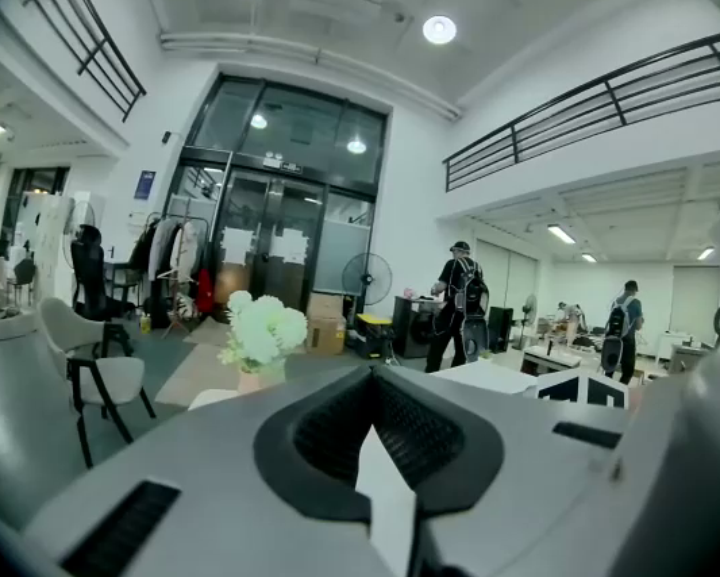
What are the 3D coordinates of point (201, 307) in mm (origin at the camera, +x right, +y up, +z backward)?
(-2259, -314, -2560)

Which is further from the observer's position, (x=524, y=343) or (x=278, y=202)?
(x=524, y=343)

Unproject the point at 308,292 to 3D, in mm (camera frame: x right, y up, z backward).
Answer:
(-893, -77, -3529)

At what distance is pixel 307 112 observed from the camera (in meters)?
3.17

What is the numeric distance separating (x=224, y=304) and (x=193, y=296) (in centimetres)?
58.2

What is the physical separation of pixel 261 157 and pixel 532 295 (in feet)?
26.18

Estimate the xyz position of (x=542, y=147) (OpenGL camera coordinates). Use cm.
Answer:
(254.9, 190.6, -184.5)

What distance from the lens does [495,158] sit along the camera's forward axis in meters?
2.68

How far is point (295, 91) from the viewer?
118.14 inches

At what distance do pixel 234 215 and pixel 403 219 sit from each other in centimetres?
302.1

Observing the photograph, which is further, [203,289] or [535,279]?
[535,279]

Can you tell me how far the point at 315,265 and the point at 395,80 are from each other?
407.0 centimetres

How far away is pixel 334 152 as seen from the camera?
3.45 m

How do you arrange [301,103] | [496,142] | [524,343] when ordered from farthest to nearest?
[524,343] > [301,103] > [496,142]

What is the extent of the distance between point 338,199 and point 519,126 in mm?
3391

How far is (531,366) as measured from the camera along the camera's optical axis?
6.626 ft

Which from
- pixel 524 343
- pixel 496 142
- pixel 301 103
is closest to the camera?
pixel 496 142

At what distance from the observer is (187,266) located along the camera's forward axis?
7.901 feet

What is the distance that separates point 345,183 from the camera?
3464 mm

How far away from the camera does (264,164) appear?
2947 mm

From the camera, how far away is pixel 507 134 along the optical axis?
93.10 inches

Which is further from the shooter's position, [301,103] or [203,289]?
[301,103]

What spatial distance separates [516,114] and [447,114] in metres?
1.87
